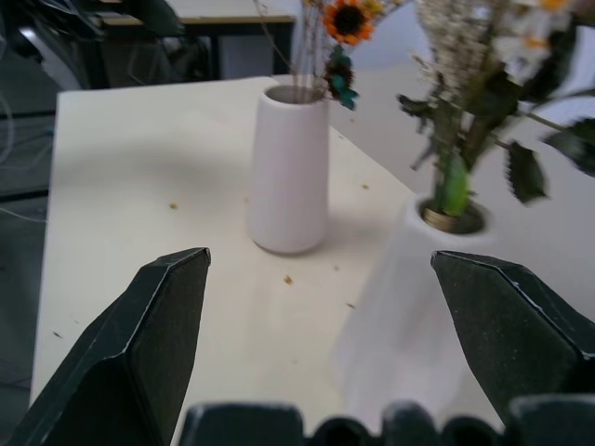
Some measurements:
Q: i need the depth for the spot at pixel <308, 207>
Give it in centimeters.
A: Roughly 32.5 centimeters
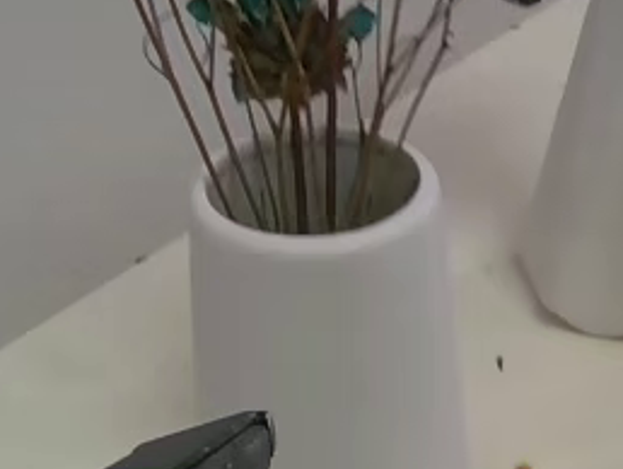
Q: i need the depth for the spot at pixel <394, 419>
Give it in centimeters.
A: Roughly 22.2 centimeters
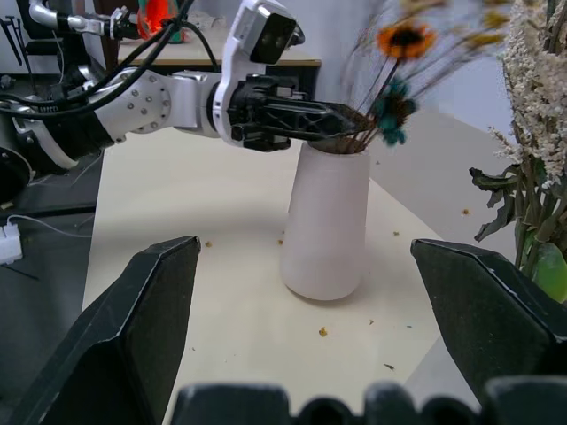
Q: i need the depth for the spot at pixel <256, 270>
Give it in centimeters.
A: Roughly 36.5 centimeters
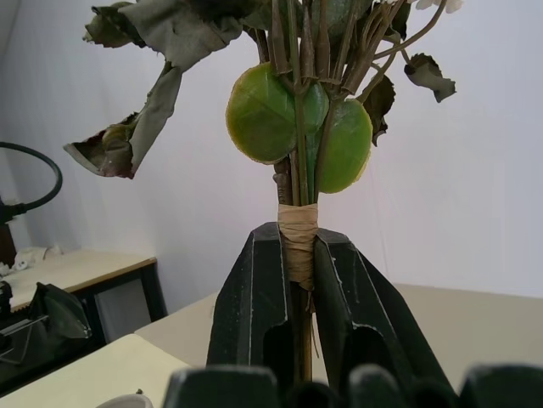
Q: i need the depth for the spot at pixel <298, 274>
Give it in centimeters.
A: Roughly 8.6 centimeters
